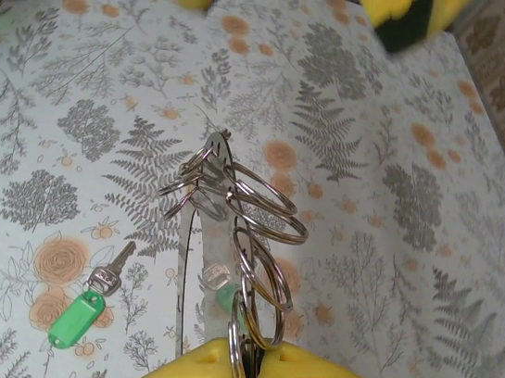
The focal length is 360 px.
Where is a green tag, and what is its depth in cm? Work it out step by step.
Location: (77, 319)
Edge pixels: (65, 309), (87, 329)
Apparent size = sqrt((87 - 65)^2 + (329 - 309)^2) = 30 px
Actual size ≈ 2.2 cm
Distance = focal length * actual size / apparent size = 360 * 2.2 / 30 = 26.4 cm
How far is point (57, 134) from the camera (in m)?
0.347
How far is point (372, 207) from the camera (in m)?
0.424
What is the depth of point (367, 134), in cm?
47.9
